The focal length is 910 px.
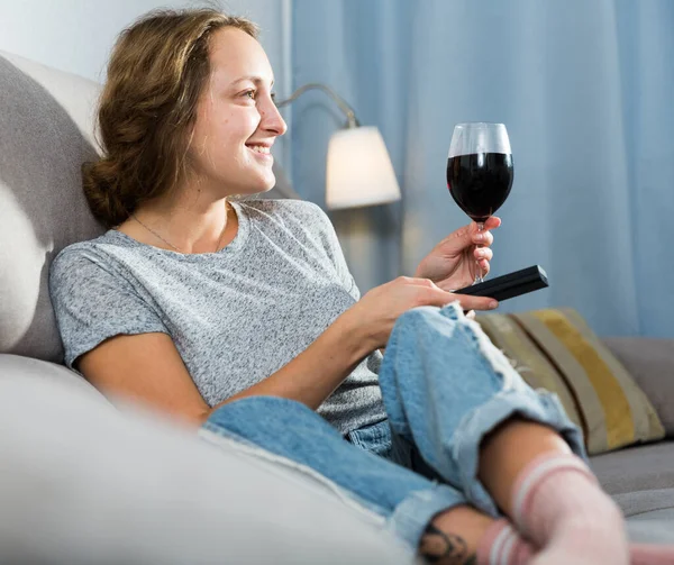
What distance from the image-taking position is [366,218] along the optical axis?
9.76 ft

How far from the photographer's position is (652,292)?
2.69 m

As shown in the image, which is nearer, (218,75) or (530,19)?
(218,75)

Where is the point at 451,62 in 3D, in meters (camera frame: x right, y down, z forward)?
(0.37, -0.71, 2.90)

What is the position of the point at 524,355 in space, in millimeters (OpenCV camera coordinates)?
(400, 156, 1938)

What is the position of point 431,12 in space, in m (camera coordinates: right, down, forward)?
(0.31, -0.87, 2.93)

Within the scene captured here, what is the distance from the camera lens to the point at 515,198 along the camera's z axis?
2.81 m

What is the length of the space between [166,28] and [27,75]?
0.28 m

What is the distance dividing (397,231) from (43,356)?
1842 mm

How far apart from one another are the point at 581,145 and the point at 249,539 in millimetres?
2383

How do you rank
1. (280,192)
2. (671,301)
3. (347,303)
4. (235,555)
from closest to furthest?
(235,555) < (347,303) < (280,192) < (671,301)

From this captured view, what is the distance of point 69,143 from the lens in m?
1.42

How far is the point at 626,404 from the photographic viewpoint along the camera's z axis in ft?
6.06

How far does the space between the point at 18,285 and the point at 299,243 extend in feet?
1.69

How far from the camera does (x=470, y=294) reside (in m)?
1.12

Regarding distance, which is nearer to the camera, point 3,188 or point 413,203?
point 3,188

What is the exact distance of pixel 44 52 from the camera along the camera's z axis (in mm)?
2037

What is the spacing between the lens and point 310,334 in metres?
1.37

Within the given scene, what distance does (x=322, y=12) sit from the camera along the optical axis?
310 cm

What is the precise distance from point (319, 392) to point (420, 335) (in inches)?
11.7

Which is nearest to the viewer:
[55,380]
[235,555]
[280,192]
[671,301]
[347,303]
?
[235,555]

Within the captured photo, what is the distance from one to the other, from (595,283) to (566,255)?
12cm

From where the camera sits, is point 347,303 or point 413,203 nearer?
point 347,303
